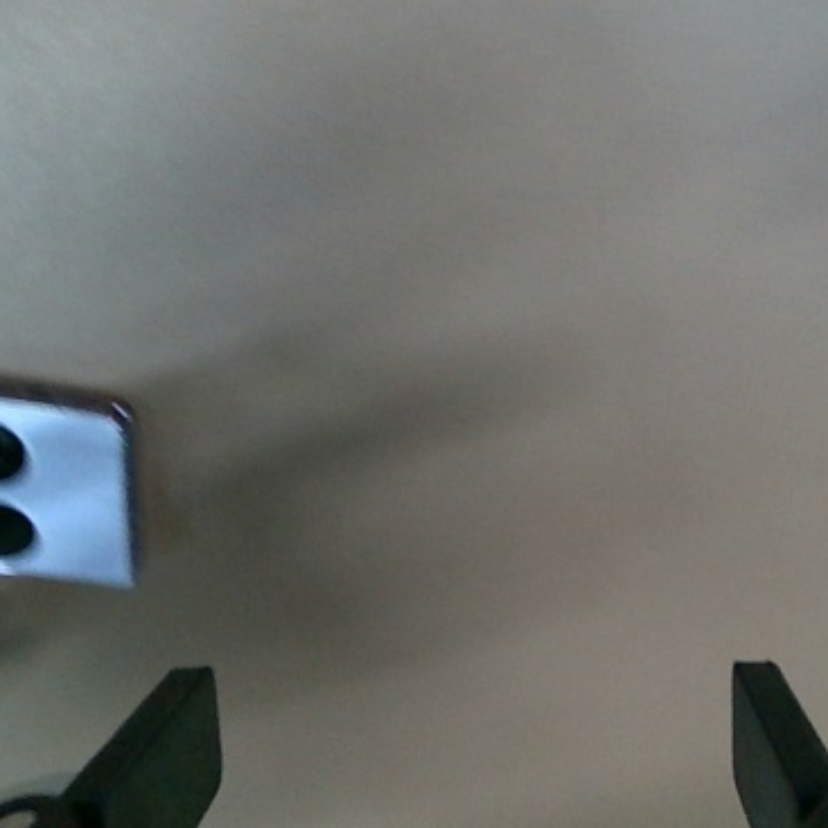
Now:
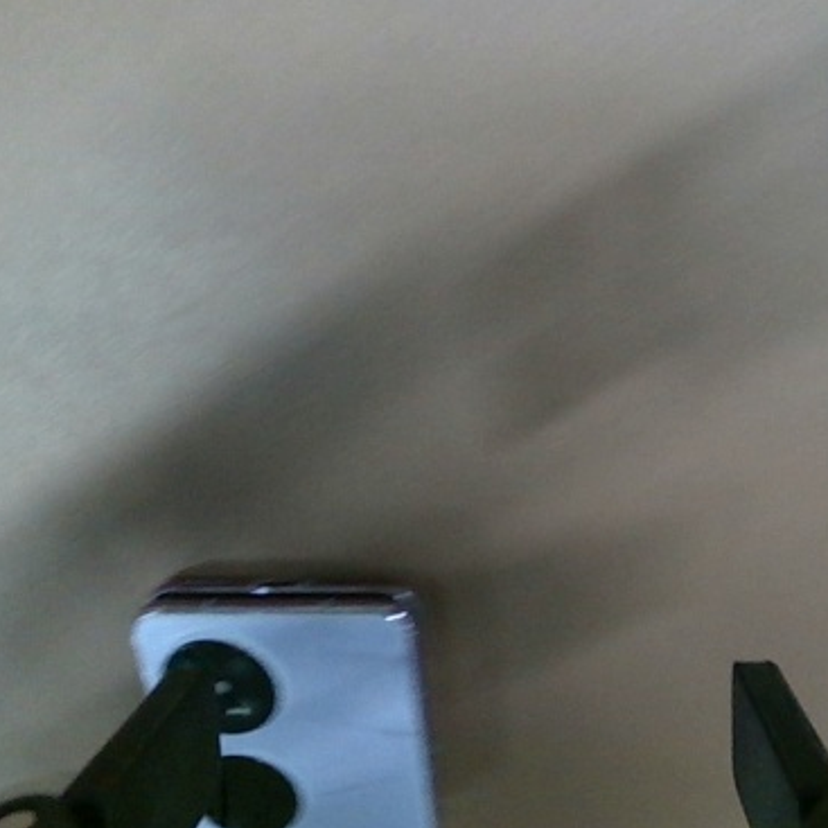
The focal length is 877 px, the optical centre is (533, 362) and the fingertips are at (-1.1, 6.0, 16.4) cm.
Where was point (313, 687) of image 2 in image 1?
[53, 463]
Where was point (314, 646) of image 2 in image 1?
[58, 434]
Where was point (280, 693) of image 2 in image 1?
[30, 464]
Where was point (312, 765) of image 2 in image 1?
[48, 516]
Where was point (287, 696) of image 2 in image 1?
[35, 466]
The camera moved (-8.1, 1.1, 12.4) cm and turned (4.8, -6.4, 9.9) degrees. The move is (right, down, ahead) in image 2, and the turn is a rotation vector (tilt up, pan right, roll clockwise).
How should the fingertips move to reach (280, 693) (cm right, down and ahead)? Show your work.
Match in image 1: (30, 464)
Lens distortion: too large to triangulate
Estimated depth ≈ 23.4 cm
Right of the camera = (x - centre x) * depth / focal length = (280 - 533) * 23.4 / 877 = -6.8 cm
Down from the camera = (y - centre y) * depth / focal length = (693 - 362) * 23.4 / 877 = 8.8 cm
From the fingertips = (right, down, depth) - fingertips = (-6.8, 8.8, 23.4) - (-1.1, 6.0, 16.4) = (-5.7, 2.8, 7.0) cm
Would closing now pinch that exact spot? no
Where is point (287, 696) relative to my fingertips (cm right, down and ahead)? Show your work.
Match in image 1: (35, 466)
Lens distortion: too large to triangulate
Estimated depth ≈ 23.4 cm
Right of the camera = (x - centre x) * depth / focal length = (287 - 533) * 23.4 / 877 = -6.6 cm
Down from the camera = (y - centre y) * depth / focal length = (696 - 362) * 23.4 / 877 = 8.9 cm
From the fingertips = (right, down, depth) - fingertips = (-6.6, 8.9, 23.4) - (-1.1, 6.0, 16.4) = (-5.5, 2.9, 7.0) cm
Would closing now pinch that exact spot? no
